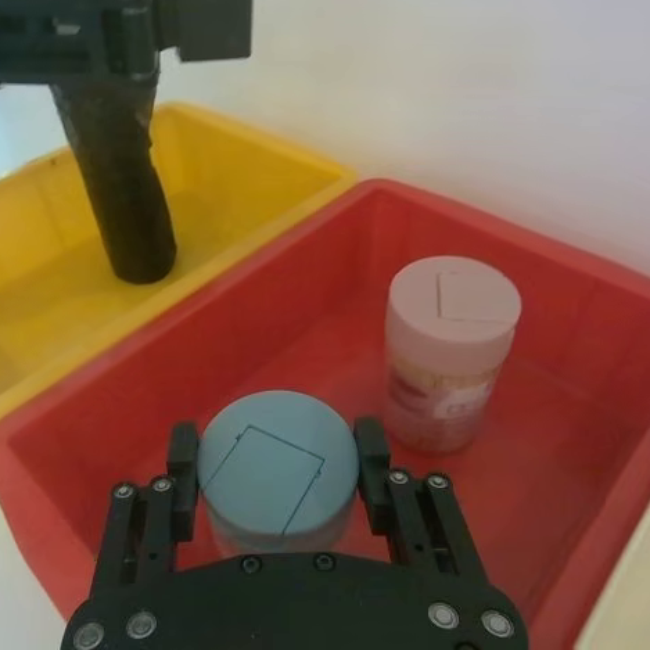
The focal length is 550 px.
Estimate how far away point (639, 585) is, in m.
0.207
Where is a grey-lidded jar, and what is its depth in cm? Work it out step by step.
Pixel: (277, 473)
Edge pixels: (198, 470), (358, 470)
Apparent span = 358 - 198 = 160 px
Real span: about 4.7 cm
Depth = focal length * real span / apparent span = 550 * 4.7 / 160 = 16.2 cm
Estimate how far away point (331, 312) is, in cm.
32.2
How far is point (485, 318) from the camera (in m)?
0.203
